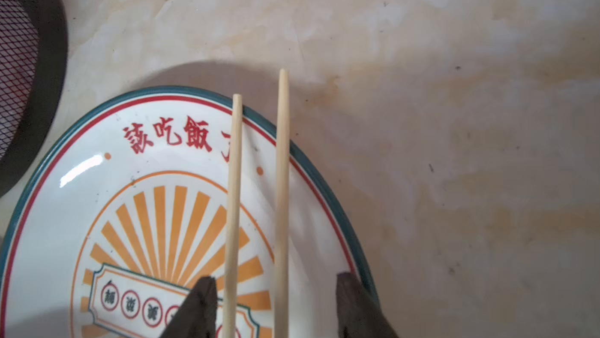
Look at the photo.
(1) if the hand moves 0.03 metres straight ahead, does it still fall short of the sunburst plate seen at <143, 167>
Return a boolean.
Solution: true
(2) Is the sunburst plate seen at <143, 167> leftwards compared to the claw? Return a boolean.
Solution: true
